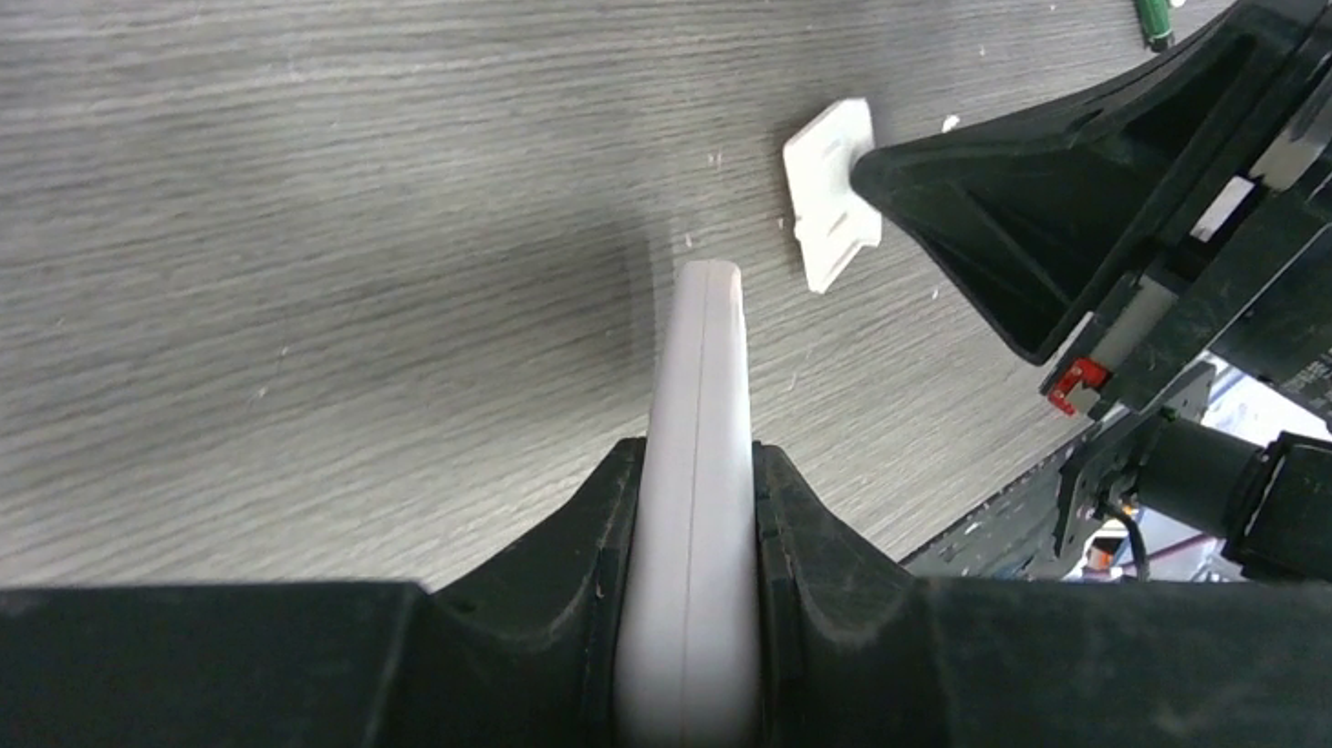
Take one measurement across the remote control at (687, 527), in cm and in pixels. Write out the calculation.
Actual size ~ 1.6 cm
Opposite edges: (634, 527), (754, 527)
Apparent size = 754 - 634 = 120 px
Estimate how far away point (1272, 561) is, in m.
0.425
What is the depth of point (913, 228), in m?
0.233
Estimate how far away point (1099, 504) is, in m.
0.480
